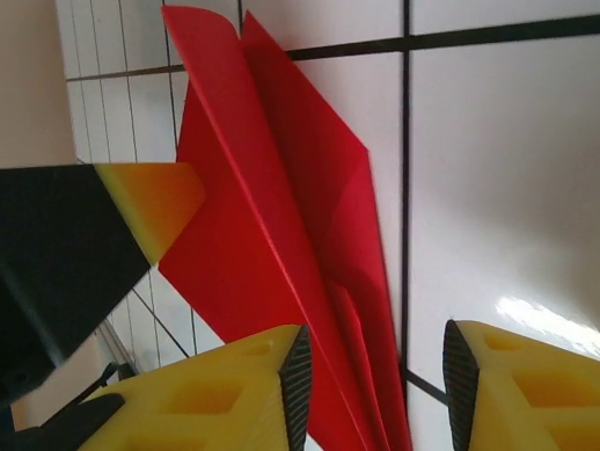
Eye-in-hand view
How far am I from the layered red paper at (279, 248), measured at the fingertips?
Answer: 2.4 in
